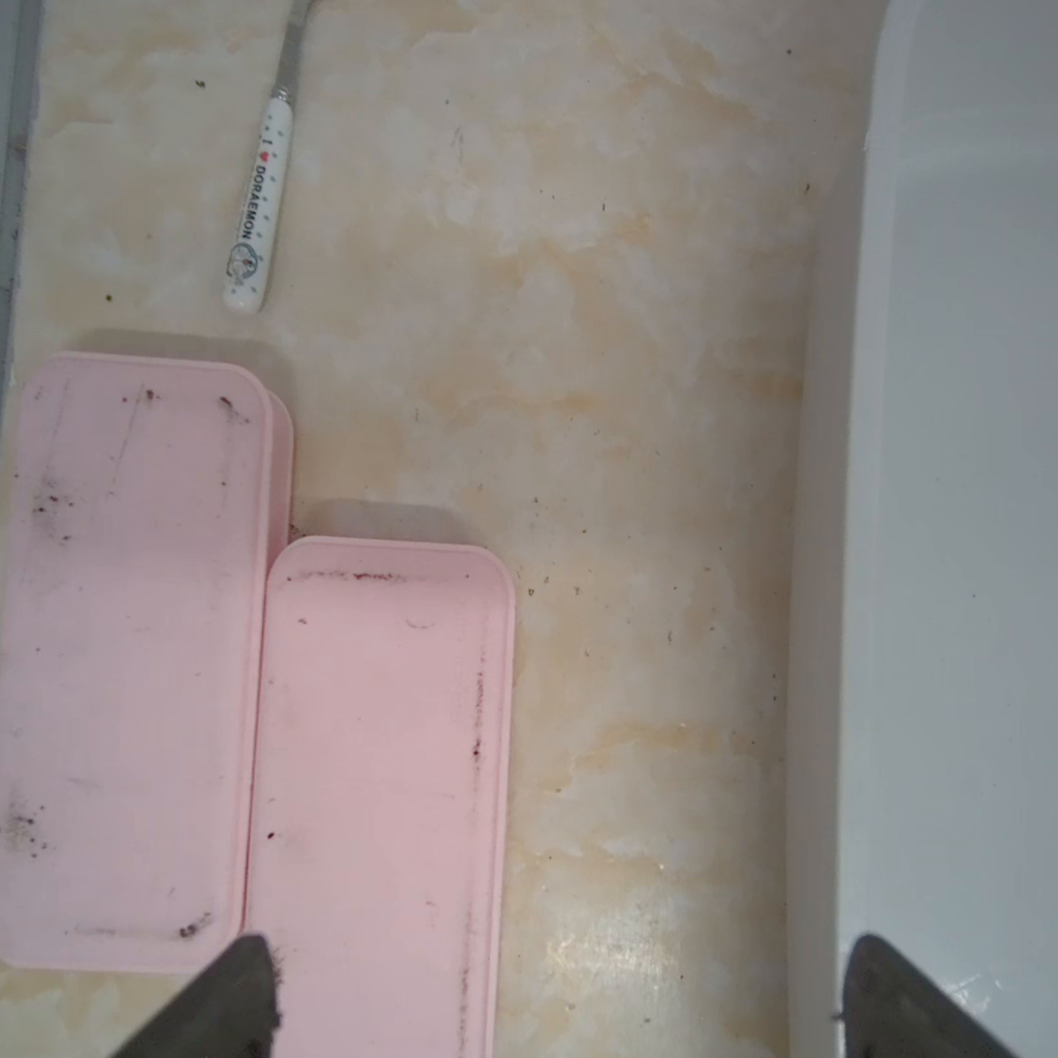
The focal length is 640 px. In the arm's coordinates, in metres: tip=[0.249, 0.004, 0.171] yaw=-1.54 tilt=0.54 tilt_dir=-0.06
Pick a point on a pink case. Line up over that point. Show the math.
Pink case: pixel (385, 826)
Going straight down, the gripper lands at: (517, 752)
Error right in the image ≈ -0.048 m
Error up in the image ≈ -0.020 m
Image right, in the arm's axes = (cos(yaw), sin(yaw)) = (cos(-1.54), sin(-1.54)) = (0.031, -1.000)
Image up, in the arm's axes = (-sin(yaw), cos(yaw)) = (1.000, 0.031)
Move = error right * image right + error up * image up = -0.048 * (0.031, -1.000) + (-0.020) * (1.000, 0.031) = (-0.021, 0.047) m
Goal = tip + move = (0.249, 0.004) + (-0.021, 0.047) = (0.228, 0.051) m
Distance to move = sqrt((-0.021)^2 + 0.047^2) = 0.051 m
Lined up already (within 0.02 m)? 0.051 >= 0.02, so no
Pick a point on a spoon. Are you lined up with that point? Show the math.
Spoon: pixel (261, 195)
Going straight down, the gripper lands at: (517, 752)
Error right in the image ≈ -0.101 m
Error up in the image ≈ 0.206 m
Image right, in the arm's axes = (cos(yaw), sin(yaw)) = (cos(-1.54), sin(-1.54)) = (0.031, -1.000)
Image up, in the arm's axes = (-sin(yaw), cos(yaw)) = (1.000, 0.031)
Move = error right * image right + error up * image up = -0.101 * (0.031, -1.000) + 0.206 * (1.000, 0.031) = (0.203, 0.107) m
Goal = tip + move = (0.249, 0.004) + (0.203, 0.107) = (0.452, 0.111) m
Distance to move = sqrt(0.203^2 + 0.107^2) = 0.229 m
Lined up (within 0.02 m)? 0.229 >= 0.02, so no
